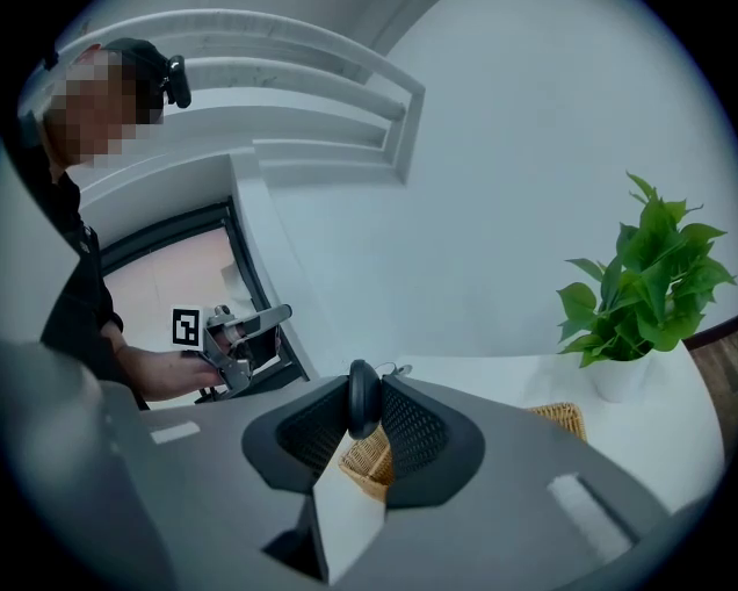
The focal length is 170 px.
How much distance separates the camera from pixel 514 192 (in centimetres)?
65.0

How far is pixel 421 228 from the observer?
1080 millimetres

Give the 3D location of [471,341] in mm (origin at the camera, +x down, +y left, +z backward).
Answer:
(325, -715, -1101)

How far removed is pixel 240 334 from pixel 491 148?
4.014 ft

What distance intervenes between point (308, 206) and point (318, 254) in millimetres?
232

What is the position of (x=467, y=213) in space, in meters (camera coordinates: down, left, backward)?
(-0.477, -0.569, -0.882)

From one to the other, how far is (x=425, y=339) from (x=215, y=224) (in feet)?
3.931

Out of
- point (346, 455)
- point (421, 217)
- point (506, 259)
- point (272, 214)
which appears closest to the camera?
point (346, 455)

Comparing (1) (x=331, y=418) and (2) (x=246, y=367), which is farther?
(2) (x=246, y=367)

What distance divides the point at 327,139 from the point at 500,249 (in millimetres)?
1187

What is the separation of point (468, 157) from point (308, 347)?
1.194 m

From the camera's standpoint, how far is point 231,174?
0.510 metres

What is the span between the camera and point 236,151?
48.0 centimetres

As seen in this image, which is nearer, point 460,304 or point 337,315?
point 337,315

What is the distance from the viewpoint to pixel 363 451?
244 mm

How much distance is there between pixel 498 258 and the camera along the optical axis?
859 millimetres

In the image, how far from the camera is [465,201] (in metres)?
0.859

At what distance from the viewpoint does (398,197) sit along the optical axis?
1.030 metres

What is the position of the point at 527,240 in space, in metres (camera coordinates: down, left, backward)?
(-0.279, -0.818, -0.700)

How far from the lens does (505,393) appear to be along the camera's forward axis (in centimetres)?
27.5

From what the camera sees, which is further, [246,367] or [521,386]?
[521,386]

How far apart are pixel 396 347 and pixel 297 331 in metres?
0.433

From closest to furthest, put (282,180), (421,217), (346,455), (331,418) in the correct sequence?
(331,418)
(346,455)
(282,180)
(421,217)
